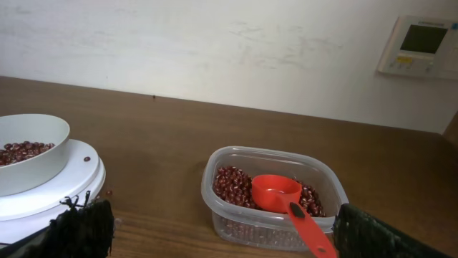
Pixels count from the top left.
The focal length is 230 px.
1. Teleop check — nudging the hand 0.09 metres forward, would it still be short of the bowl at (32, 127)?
Yes
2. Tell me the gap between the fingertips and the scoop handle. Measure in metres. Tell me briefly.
Something like 0.120 metres.
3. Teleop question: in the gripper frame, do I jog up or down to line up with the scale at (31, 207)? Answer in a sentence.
It's down in the gripper's frame.
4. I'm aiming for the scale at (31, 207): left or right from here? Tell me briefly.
Left, judging by the image.
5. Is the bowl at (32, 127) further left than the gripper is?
Yes
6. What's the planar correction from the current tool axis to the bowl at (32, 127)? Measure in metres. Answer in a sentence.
Move the gripper 0.265 metres left and 0.057 metres down.
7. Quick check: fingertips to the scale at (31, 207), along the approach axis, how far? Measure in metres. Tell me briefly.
0.116 metres along the approach axis.
